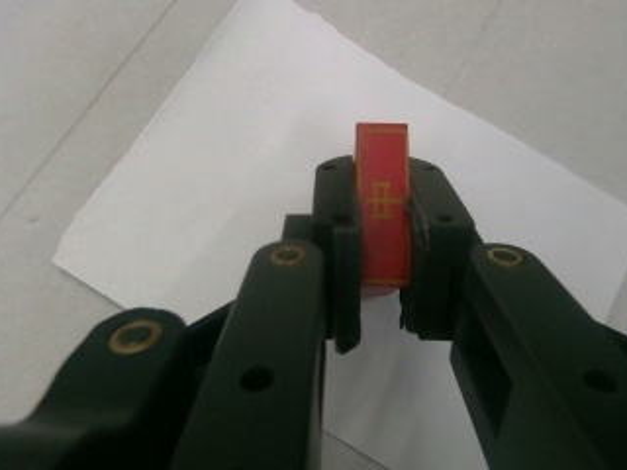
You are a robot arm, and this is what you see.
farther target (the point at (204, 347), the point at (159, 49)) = The point at (159, 49)
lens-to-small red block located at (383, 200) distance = 10.0cm
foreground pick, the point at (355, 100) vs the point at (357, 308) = The point at (357, 308)
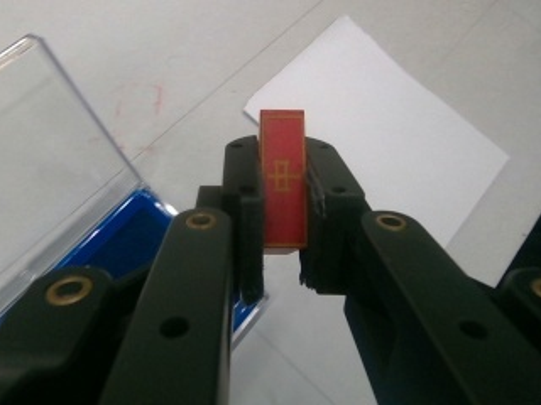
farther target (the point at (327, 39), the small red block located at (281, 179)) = The point at (327, 39)
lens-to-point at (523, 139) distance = 25.2cm
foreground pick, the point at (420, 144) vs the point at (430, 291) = The point at (430, 291)
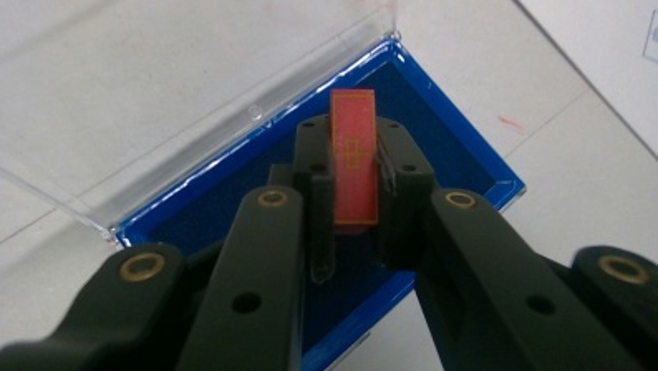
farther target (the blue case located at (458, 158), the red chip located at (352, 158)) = The blue case
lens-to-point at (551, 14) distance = 18.1cm
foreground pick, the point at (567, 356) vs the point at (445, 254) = The point at (567, 356)
